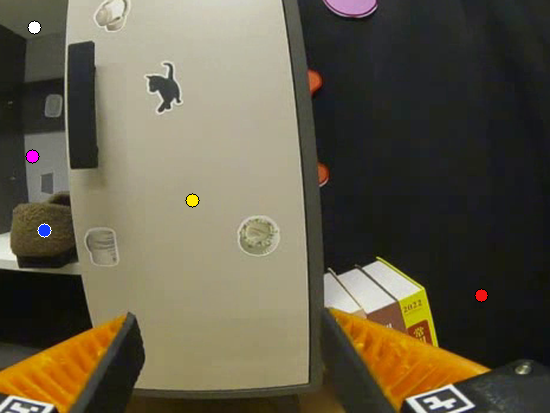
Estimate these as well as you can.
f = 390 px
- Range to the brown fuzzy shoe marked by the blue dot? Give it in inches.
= 14.9
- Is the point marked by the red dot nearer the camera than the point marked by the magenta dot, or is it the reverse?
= point marked by the magenta dot
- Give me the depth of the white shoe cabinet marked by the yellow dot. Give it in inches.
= 14.9
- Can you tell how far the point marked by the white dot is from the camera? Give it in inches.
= 22.0
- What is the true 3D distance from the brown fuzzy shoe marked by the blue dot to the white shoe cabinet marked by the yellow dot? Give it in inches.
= 7.2
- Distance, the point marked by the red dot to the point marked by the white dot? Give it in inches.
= 50.3
